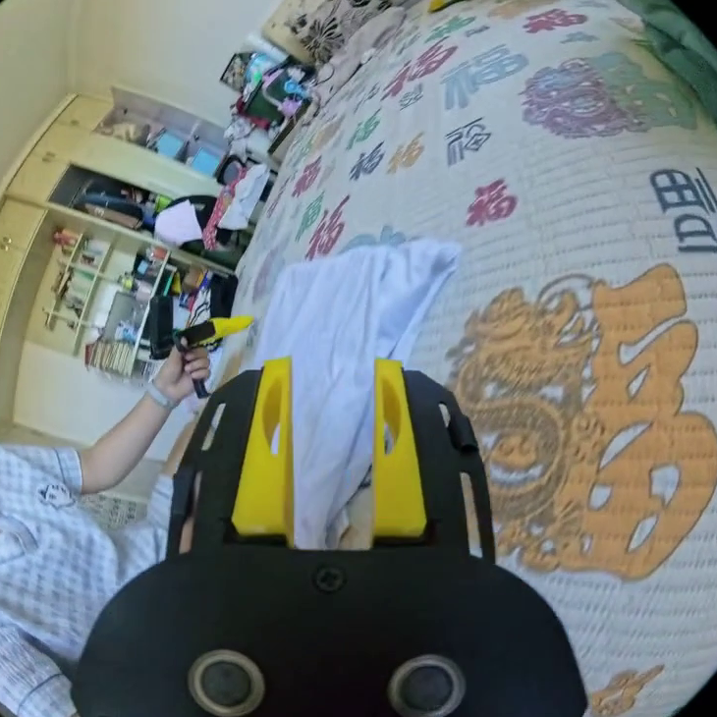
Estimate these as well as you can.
The distance from the camera to point (325,198) is 0.461 m.
Straight-line distance, point (517,316) to point (142,302): 2.604 m.
Seen from the camera, of point (209,161) and point (316,131) the further one is point (209,161).
Looking through the camera, point (517,316) is about 0.156 m away.
Of point (319,210) and point (142,302), nearest the camera position is point (319,210).
Looking through the camera, point (256,178) is about 1.318 m away.
